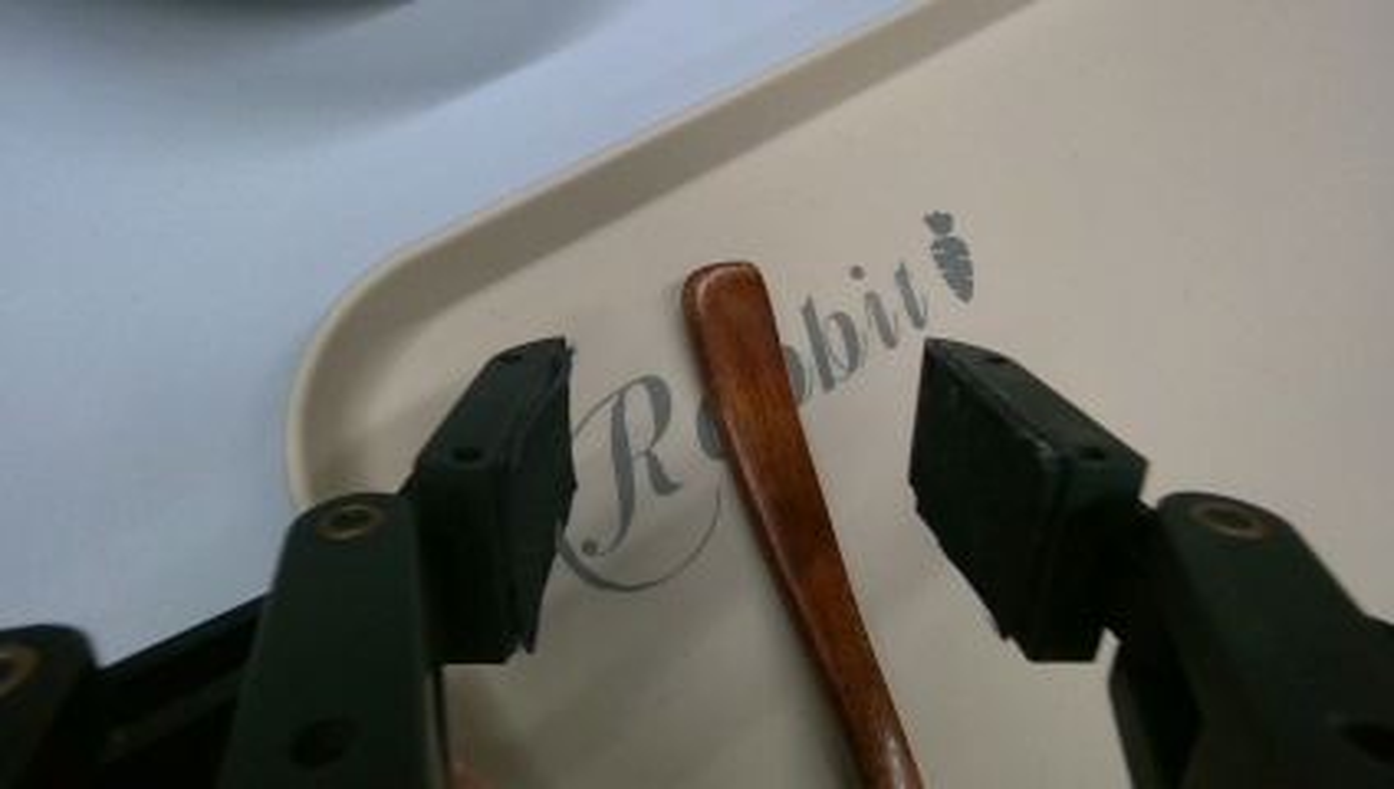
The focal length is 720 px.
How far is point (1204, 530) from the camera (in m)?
0.067
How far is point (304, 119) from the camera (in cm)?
13.6
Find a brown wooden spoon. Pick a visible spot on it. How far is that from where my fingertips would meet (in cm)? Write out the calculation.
Where the fingertips would meet: at (760, 407), depth ≈ 11.2 cm
Brown wooden spoon: at (790, 494), depth ≈ 12.4 cm
Forward = object depth - fingertip depth = 12.4 - 11.2 = 1.2 cm
Right of the fingertips ≈ 0.6 cm
Down from the fingertips ≈ 1.5 cm
Total distance = √(forward² + right² + down²) = √(1.2² + 0.6² + 1.5²) = 2.0 cm
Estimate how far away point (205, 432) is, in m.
0.118
